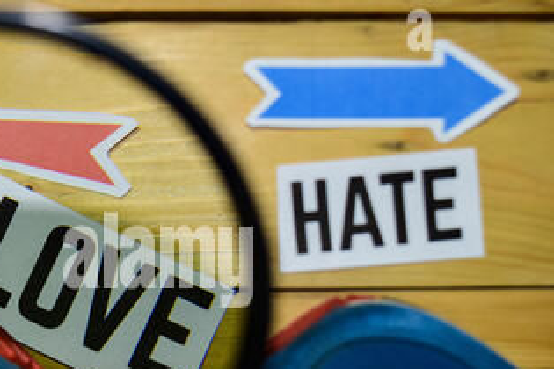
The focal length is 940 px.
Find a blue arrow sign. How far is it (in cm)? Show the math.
Position in the image: (379, 90)
Edges: (266, 94), (516, 90)
Span in pixels = √((516 - 266)² + (94 - 90)²) = 250 px
Actual span ≈ 7.8 cm
Depth = focal length · actual span / span in pixels = 940 · 7.8 / 250 = 29.3 cm
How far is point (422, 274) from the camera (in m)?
0.289
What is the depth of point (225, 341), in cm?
28.6
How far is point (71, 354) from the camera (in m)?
0.286
